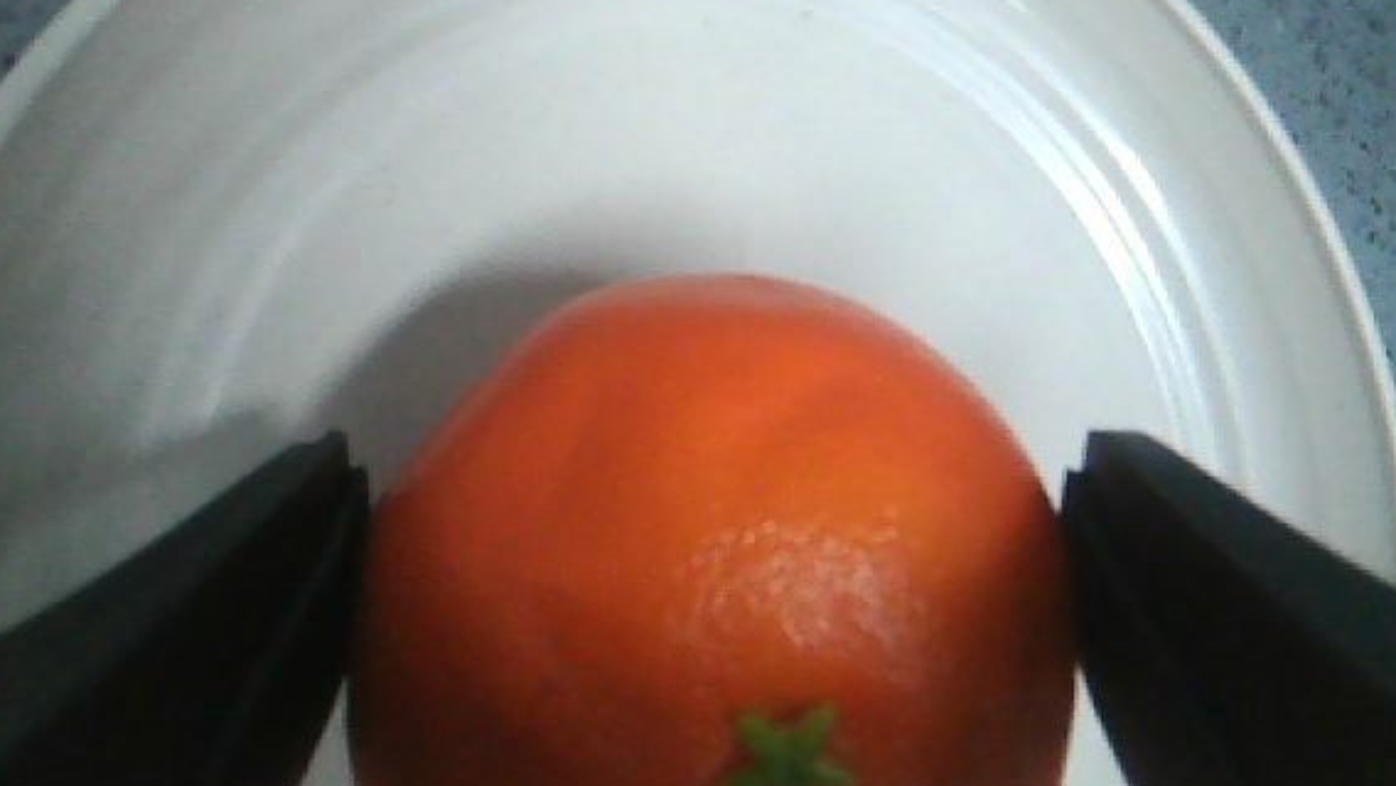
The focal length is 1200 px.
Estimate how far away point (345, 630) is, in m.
0.105
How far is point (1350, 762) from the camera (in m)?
0.072
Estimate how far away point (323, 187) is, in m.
0.149
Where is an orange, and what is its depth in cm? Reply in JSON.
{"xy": [711, 600], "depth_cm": 8.9}
